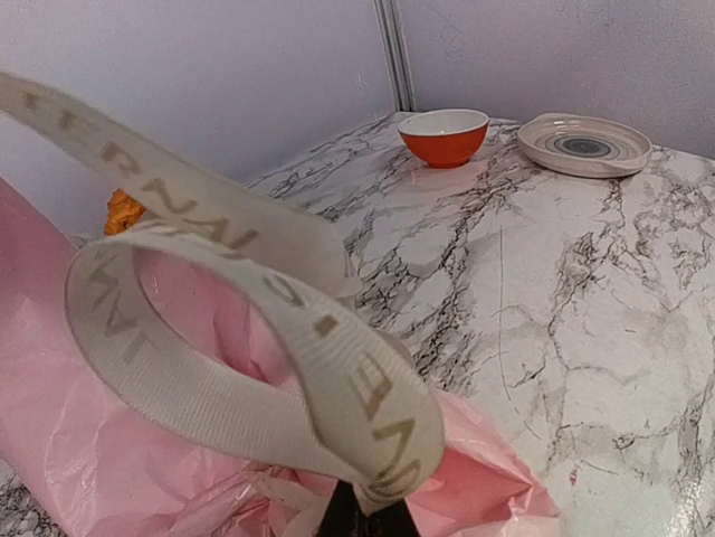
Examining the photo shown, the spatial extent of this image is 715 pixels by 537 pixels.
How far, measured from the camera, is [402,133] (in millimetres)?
437

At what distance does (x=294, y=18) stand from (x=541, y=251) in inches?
22.74

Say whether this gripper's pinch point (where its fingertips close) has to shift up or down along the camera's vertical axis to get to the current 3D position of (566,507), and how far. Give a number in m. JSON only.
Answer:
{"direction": "down", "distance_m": 0.057}

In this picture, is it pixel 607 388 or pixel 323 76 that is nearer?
pixel 607 388

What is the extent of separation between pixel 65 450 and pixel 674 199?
0.55 metres

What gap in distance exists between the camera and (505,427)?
0.18 m

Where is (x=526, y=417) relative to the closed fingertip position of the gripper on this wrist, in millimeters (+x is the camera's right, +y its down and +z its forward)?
(88, 24, 91)

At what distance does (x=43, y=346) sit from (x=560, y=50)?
746mm

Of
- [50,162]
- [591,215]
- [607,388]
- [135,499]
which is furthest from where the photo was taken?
[50,162]

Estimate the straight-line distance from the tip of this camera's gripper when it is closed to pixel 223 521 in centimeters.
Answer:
8.8

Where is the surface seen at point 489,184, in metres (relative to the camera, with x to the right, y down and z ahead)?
(0.143, -0.105, 0.405)

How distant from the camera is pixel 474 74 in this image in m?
0.65

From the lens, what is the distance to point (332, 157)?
0.58 meters

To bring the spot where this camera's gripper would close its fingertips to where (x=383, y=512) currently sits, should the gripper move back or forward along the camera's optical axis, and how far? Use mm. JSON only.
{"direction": "back", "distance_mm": 27}

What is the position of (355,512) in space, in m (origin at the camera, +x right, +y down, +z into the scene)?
(-0.002, 0.048, 0.066)

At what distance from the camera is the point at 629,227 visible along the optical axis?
0.29 meters

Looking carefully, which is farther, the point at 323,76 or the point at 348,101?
the point at 348,101

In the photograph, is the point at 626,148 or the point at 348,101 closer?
the point at 626,148

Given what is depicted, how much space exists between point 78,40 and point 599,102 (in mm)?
802

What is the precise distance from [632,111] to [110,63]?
79.9 cm

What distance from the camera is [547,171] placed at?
40.4cm

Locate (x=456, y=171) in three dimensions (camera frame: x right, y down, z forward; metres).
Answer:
(0.114, -0.129, 0.445)

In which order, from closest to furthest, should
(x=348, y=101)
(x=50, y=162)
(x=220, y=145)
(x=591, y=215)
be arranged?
(x=591, y=215) → (x=50, y=162) → (x=220, y=145) → (x=348, y=101)

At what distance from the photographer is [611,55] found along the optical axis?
44.4 centimetres

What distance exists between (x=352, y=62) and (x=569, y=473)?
29.59 inches

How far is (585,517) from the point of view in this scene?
13.2 cm

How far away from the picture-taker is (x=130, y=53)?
1.311 feet
